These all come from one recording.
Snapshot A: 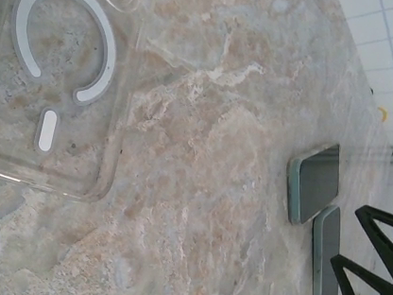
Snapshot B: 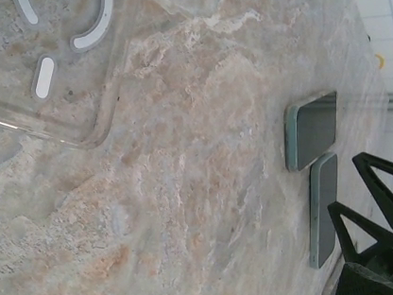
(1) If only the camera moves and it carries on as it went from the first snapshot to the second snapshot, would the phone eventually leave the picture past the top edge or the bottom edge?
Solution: the top edge
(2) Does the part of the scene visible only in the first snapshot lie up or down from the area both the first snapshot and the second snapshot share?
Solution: up
